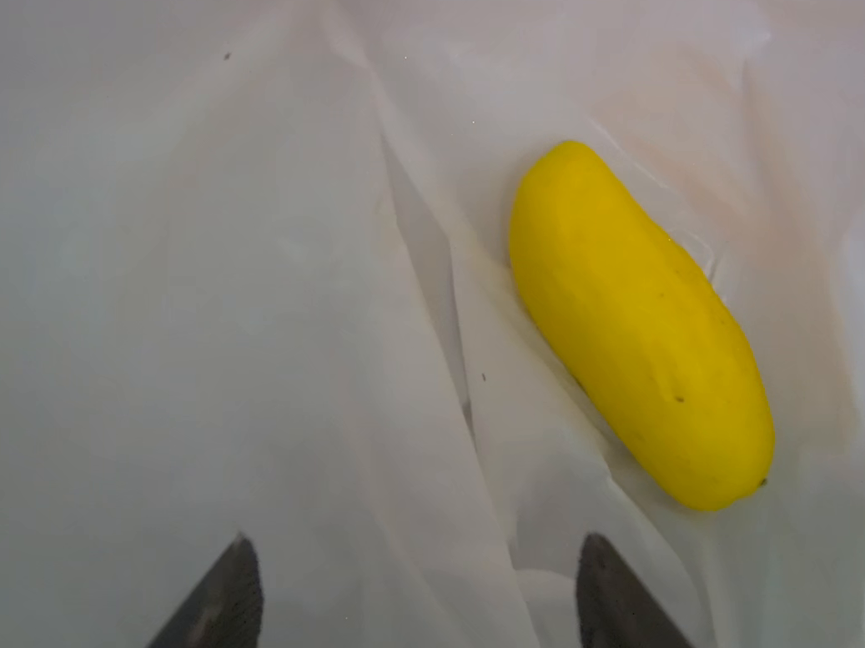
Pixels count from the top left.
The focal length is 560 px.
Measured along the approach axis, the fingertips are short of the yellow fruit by 0.095 m.
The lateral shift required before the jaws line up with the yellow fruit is 0.076 m to the right.
